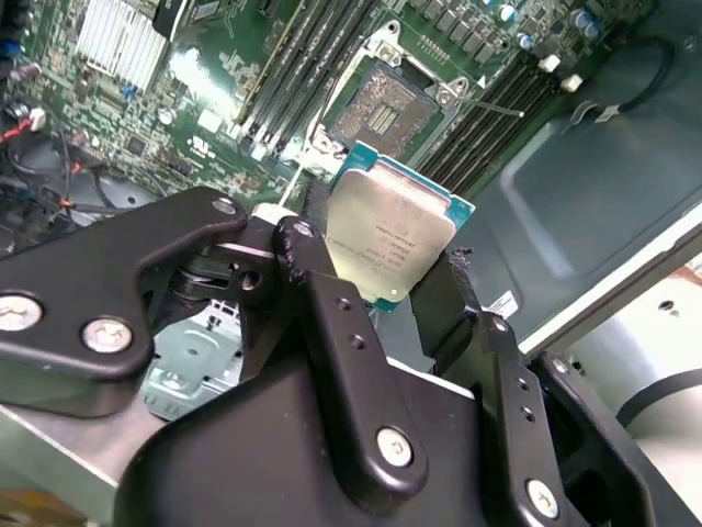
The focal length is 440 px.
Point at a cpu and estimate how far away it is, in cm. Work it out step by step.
Location: (389, 235)
Endpoints: (328, 199), (435, 262)
Apparent span = √((435 - 328)² + (262 - 199)²) = 124 px
Physical span ≈ 4.2 cm
Distance = focal length · physical span / apparent span = 440 · 4.2 / 124 = 14.9 cm
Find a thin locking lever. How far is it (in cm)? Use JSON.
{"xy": [490, 107], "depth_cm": 28.2}
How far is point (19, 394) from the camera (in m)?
0.054
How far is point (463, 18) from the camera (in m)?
0.254
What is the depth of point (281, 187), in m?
0.320
